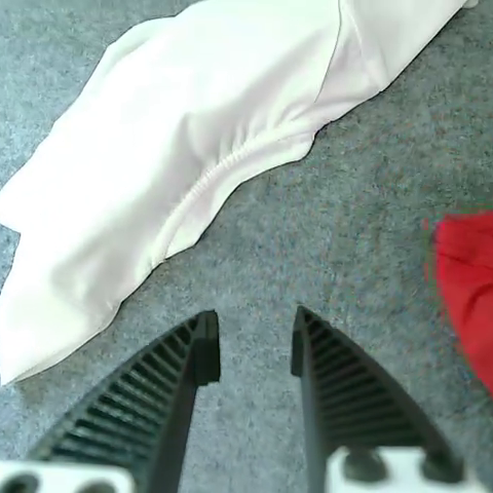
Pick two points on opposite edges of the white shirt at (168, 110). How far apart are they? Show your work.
Real span ≈ 11.9 cm
Endpoints: (111, 44), (234, 188)
Apparent span = √((234 − 111)² + (188 − 44)²) = 189 px
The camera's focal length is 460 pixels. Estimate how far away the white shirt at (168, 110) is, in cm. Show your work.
Depth = focal length × real span ÷ apparent span = 460 × 11.9 ÷ 189 = 29.0 cm
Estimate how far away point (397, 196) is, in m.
0.30
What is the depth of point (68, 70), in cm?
35.9
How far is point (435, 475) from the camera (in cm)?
7.5
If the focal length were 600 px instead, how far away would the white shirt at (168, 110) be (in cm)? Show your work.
Depth = focal length × real span ÷ apparent span = 600 × 11.9 ÷ 189 = 37.8 cm
